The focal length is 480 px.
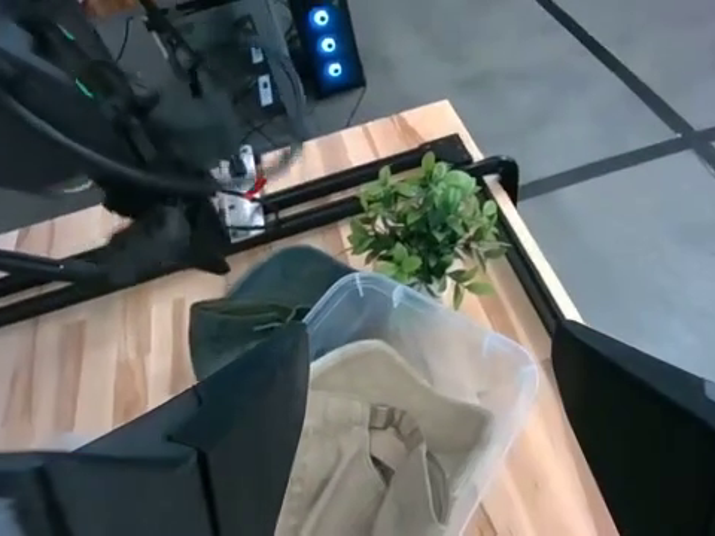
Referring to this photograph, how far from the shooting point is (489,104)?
2.050 metres

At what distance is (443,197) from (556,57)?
211.5cm

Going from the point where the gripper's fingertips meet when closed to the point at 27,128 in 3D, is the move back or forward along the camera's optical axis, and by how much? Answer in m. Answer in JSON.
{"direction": "forward", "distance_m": 0.147}

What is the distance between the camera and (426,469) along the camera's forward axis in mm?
394

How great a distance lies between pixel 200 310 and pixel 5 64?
1.163ft

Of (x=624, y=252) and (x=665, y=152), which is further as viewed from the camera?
(x=665, y=152)

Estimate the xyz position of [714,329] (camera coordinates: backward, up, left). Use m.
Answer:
(-1.294, -0.176, -1.014)

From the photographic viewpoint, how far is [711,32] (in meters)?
2.095

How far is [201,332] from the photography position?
0.570 metres

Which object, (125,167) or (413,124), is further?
(413,124)

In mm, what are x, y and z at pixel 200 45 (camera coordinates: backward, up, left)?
(-2329, 1048, 735)

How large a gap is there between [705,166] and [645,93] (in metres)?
0.459

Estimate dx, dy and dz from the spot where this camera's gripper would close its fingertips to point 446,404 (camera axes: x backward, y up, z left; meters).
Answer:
(-0.343, -0.110, -0.065)

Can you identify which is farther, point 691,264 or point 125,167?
point 691,264

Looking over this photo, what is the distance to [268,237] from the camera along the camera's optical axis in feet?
2.174

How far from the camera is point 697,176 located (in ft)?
5.323

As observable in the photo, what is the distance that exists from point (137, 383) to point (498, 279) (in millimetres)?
438

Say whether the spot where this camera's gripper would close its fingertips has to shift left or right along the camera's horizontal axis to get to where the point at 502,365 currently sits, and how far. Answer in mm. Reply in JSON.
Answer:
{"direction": "right", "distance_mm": 99}

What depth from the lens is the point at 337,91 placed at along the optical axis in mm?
2263

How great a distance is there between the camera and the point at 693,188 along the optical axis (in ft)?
5.236

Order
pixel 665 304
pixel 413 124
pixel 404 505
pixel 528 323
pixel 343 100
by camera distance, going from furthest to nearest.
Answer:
pixel 343 100, pixel 665 304, pixel 413 124, pixel 528 323, pixel 404 505

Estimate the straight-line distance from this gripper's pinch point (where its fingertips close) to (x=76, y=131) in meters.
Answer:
0.259

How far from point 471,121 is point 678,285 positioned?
40.79 inches

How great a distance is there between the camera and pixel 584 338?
0.297ft

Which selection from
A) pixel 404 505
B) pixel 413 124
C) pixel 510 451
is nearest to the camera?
pixel 404 505

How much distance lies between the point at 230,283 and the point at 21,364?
0.894 ft

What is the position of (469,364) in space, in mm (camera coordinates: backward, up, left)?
(-421, -84, -99)
